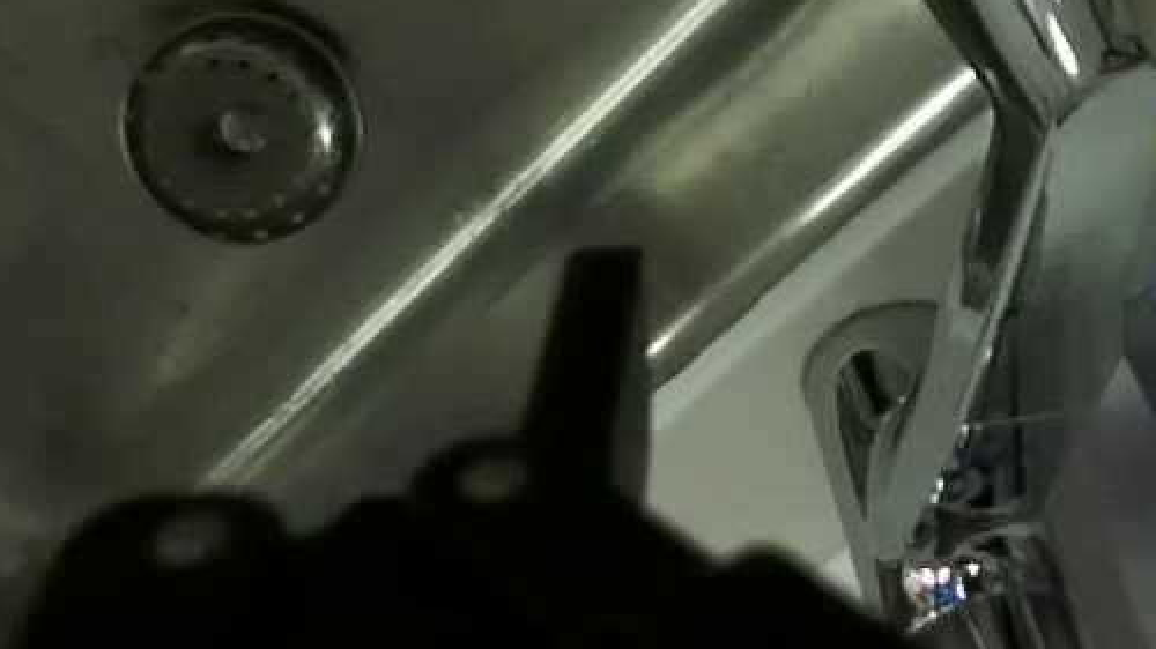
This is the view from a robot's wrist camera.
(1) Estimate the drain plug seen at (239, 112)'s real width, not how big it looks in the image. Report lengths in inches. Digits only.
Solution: 3.0
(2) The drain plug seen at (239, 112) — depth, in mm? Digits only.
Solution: 582
